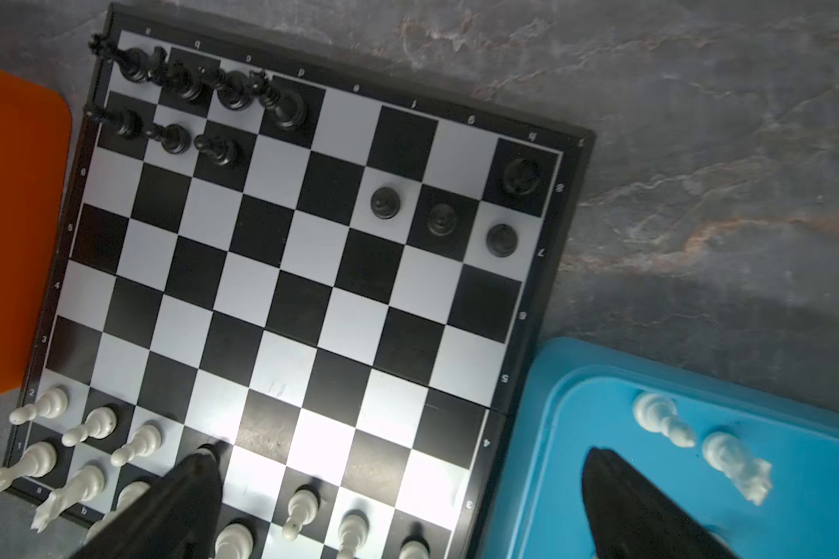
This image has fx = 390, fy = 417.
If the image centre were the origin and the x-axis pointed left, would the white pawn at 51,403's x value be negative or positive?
positive

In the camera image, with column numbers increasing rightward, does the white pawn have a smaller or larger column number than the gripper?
smaller

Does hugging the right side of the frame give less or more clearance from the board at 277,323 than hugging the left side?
more

